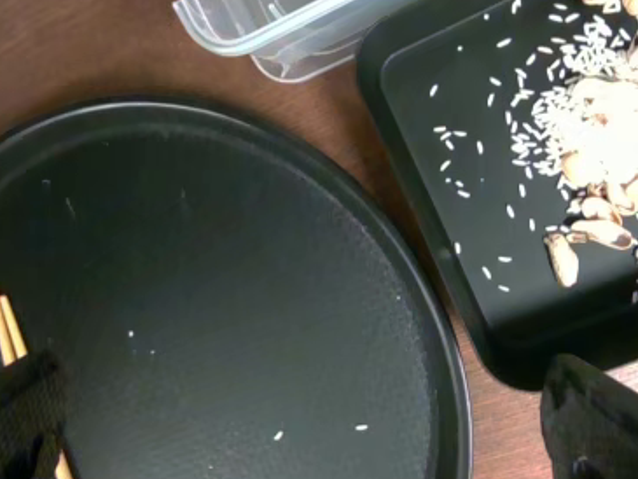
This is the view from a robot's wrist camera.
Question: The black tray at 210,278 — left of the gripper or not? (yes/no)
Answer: yes

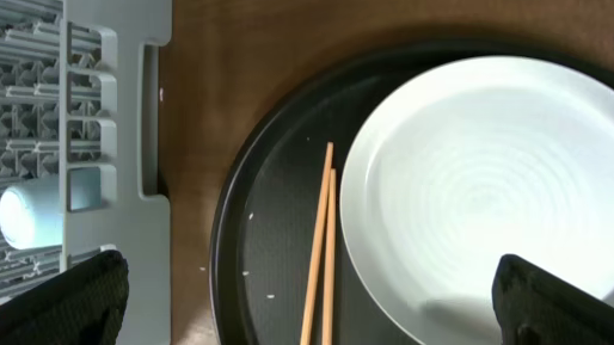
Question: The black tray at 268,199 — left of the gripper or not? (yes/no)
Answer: yes

